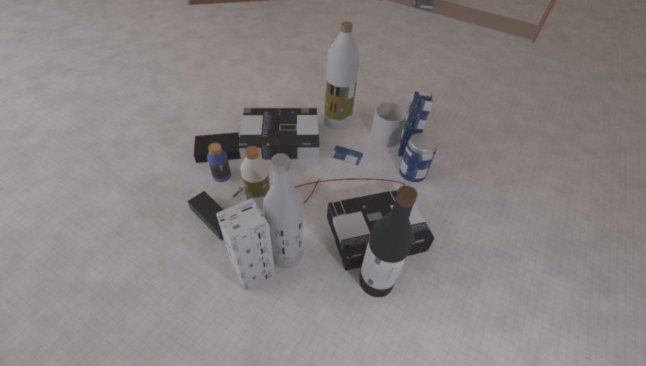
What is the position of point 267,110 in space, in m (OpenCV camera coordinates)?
(-0.168, -0.218, 1.047)

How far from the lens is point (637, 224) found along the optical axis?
2.946ft

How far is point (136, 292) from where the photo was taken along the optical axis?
2.364ft

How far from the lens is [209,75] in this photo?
4.113 feet

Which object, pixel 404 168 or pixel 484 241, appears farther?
pixel 404 168

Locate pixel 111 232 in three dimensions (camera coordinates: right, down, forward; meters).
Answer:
(-0.491, 0.116, 0.810)

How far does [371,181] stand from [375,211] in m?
0.159

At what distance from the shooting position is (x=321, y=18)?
5.255 ft

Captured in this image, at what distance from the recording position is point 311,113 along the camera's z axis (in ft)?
3.427

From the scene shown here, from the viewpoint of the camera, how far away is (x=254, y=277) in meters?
0.715

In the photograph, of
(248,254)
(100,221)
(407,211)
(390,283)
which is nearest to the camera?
(407,211)

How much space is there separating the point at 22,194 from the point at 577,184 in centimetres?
147.4

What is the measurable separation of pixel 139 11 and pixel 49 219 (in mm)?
1149

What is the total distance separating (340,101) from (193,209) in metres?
0.500

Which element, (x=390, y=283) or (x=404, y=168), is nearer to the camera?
(x=390, y=283)

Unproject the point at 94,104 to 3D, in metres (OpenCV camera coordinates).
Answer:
(-0.732, -0.250, 1.116)

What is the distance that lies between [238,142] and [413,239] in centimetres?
58.3

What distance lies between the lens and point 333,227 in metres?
0.815

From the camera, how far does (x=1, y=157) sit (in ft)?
3.114

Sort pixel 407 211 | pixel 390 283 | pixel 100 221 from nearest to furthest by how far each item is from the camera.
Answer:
pixel 407 211, pixel 390 283, pixel 100 221

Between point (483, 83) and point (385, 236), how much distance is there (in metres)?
0.982

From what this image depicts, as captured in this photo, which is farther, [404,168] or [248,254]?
[404,168]

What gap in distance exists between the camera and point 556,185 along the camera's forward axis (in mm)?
975
